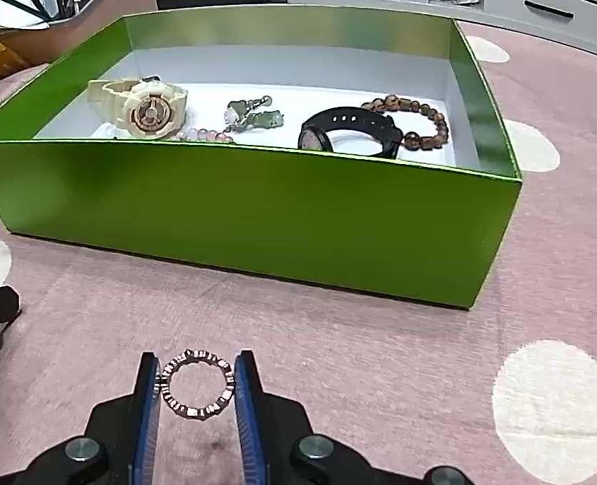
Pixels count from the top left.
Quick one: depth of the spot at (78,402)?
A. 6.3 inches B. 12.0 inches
A.
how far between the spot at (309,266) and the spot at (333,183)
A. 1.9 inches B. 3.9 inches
A.
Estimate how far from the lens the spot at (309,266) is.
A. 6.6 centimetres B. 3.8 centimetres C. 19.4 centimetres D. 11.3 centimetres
C.
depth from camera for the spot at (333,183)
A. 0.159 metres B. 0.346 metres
A.
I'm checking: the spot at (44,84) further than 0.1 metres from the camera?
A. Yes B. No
A.
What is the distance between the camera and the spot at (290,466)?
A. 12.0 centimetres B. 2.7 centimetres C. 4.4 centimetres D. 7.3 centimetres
D.
